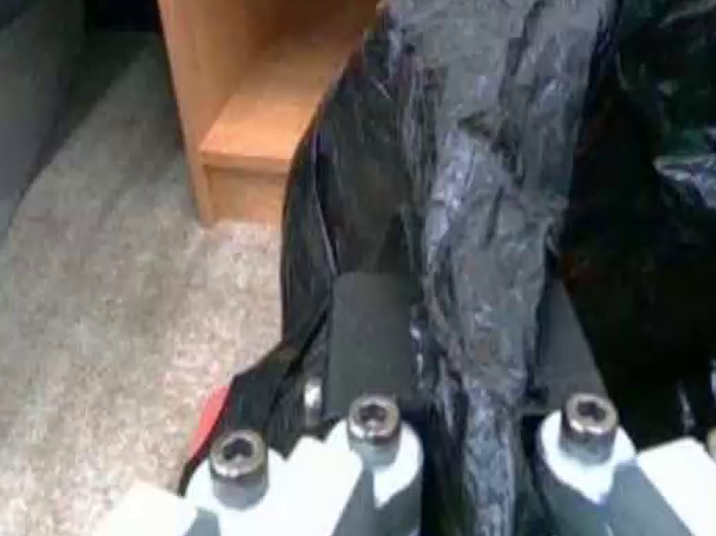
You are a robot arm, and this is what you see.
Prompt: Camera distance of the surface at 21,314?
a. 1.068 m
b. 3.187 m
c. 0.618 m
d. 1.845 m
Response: c.

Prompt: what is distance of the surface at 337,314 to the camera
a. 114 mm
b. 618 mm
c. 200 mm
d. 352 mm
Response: a.

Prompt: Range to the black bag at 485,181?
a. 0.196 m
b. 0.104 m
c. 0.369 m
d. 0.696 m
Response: b.

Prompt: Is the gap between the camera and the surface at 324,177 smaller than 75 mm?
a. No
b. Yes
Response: a.

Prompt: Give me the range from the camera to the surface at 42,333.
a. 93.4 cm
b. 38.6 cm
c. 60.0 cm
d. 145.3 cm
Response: c.

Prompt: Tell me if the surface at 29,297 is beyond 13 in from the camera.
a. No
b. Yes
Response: b.

